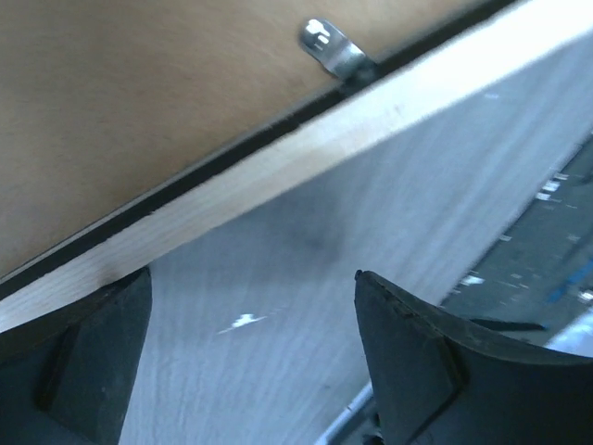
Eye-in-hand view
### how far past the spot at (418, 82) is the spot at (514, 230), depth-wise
2.9 inches.

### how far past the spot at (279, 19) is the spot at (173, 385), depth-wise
4.8 inches.

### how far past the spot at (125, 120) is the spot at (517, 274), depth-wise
4.2 inches.

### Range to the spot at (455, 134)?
5.2 inches.

